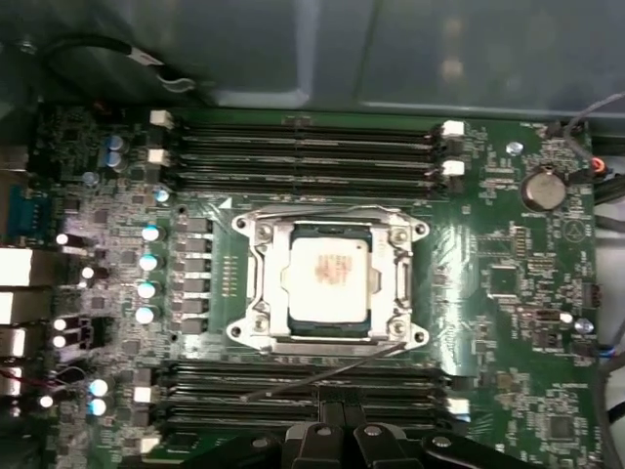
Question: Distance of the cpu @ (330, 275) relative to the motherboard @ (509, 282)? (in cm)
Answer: 9.6 cm

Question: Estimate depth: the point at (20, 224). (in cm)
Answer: 19.2 cm

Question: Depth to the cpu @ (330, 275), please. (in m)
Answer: 0.194 m

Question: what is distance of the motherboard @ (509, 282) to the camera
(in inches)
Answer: 8.0 in

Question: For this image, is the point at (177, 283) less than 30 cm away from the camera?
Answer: yes

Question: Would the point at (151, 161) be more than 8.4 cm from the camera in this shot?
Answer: yes

